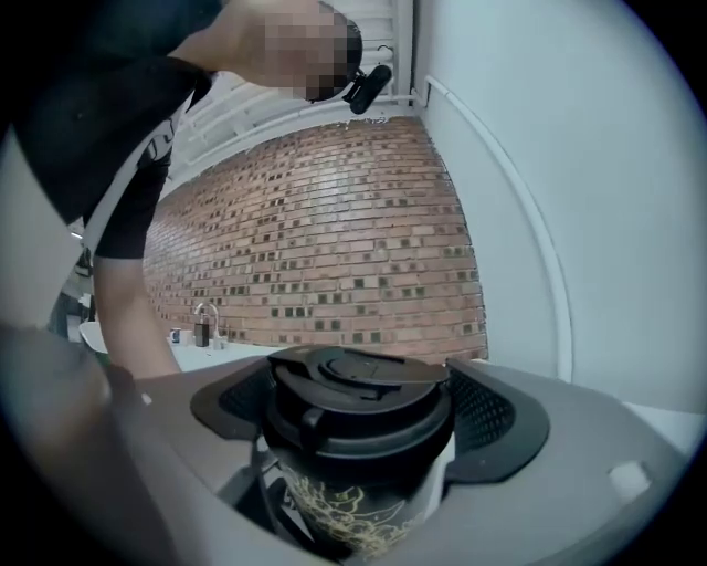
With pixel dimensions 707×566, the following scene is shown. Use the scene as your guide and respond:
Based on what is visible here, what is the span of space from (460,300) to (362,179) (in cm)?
81.0

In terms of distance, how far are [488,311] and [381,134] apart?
1278 millimetres

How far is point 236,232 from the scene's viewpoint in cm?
90.1

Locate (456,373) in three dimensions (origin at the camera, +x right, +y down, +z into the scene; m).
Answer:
(0.056, 0.055, 0.082)

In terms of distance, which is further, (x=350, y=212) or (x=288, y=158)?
(x=288, y=158)

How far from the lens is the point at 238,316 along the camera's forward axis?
77.9 cm

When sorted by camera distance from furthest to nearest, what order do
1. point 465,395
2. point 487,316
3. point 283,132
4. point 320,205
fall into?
1. point 283,132
2. point 320,205
3. point 487,316
4. point 465,395

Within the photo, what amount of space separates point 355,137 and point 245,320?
1.358 m

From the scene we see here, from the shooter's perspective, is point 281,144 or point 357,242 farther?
point 281,144

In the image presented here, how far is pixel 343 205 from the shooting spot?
0.844 m

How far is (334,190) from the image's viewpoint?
0.874m

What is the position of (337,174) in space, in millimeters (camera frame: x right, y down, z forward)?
(-135, -630, 903)

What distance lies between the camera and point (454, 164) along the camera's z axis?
73.3 centimetres

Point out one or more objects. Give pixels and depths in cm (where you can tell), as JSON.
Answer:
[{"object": "brick wall", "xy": [319, 254], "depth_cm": 79.5}, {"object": "lid", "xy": [354, 398]}]

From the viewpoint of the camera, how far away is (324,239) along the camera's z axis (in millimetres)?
810

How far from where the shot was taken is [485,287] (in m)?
0.636

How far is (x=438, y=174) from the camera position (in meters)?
0.832

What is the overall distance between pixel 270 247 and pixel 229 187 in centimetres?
79.7
